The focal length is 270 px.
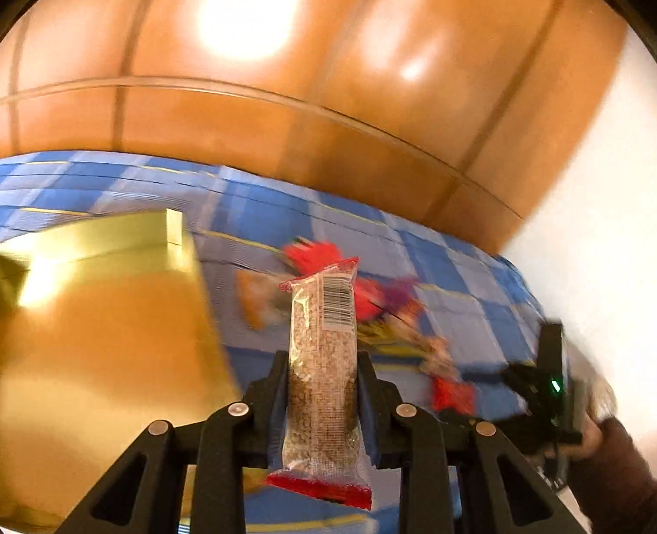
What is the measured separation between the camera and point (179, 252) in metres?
0.279

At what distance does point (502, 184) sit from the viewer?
23.81 inches

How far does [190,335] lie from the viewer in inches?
8.68

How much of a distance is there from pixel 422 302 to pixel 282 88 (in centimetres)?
44.5

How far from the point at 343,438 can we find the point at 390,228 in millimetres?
500

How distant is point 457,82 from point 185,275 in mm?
595

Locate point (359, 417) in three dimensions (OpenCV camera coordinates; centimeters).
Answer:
(1.2, 5.6, 8.8)

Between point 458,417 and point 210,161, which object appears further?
point 210,161

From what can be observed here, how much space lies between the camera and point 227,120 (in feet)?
1.380

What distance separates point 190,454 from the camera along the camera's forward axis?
0.057m

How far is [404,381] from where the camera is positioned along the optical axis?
28.4cm

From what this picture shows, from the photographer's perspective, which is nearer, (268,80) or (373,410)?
(373,410)

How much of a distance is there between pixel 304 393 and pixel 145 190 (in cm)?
40.0

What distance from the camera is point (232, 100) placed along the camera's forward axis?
396 millimetres

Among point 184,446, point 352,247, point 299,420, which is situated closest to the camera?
point 184,446

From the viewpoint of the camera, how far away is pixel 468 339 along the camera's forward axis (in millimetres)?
399

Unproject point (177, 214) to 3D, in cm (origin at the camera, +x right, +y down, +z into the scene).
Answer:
(-15.7, -5.8, 24.6)

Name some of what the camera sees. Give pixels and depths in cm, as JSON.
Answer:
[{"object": "open gold-lined box", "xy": [105, 333], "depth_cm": 18.1}, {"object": "long grain bar", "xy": [323, 376], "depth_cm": 9.5}]
